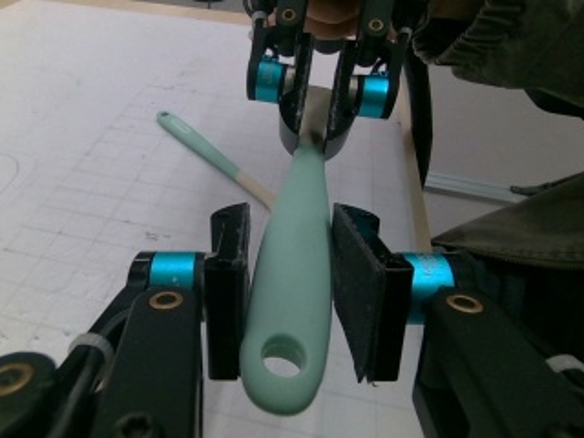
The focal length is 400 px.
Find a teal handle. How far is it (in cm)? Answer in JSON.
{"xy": [291, 303], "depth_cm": 7.4}
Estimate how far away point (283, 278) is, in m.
0.079
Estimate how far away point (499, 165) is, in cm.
131.6
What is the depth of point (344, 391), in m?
0.180
